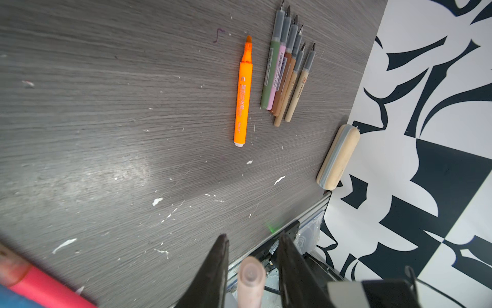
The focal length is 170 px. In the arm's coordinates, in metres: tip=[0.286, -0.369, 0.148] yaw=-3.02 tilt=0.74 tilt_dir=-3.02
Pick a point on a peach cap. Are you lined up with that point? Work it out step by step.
Peach cap: at (250, 275)
Going straight down, the gripper lands at: (165, 153)
Gap right in the image ≈ -0.003 m
Gap up in the image ≈ -0.016 m
Image right, in the arm's axes = (cos(yaw), sin(yaw)) = (cos(-3.02), sin(-3.02)) = (-0.993, -0.121)
Image up, in the arm's axes = (-sin(yaw), cos(yaw)) = (0.121, -0.993)
Move = gap right × image right + gap up × image up = -0.003 × (-0.993, -0.121) + (-0.016) × (0.121, -0.993) = (0.001, 0.016) m
Target = tip + move = (0.286, -0.369) + (0.001, 0.016) = (0.287, -0.353) m
Length of the move = √(0.001² + 0.016²) = 0.016 m
Lined up (within 0.02 m)? 0.016 < 0.02, so yes
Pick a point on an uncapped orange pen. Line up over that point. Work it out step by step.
Uncapped orange pen: at (243, 93)
Going straight down, the gripper lands at: (165, 153)
Gap right in the image ≈ 0.096 m
Gap up in the image ≈ 0.049 m
Image right, in the arm's axes = (cos(yaw), sin(yaw)) = (cos(-3.02), sin(-3.02)) = (-0.993, -0.121)
Image up, in the arm's axes = (-sin(yaw), cos(yaw)) = (0.121, -0.993)
Move = gap right × image right + gap up × image up = 0.096 × (-0.993, -0.121) + 0.049 × (0.121, -0.993) = (-0.089, -0.060) m
Target = tip + move = (0.286, -0.369) + (-0.089, -0.060) = (0.197, -0.429) m
Length of the move = √((-0.089)² + (-0.060)²) = 0.107 m
Lined up already (within 0.02 m)? 0.107 ≥ 0.02, so no
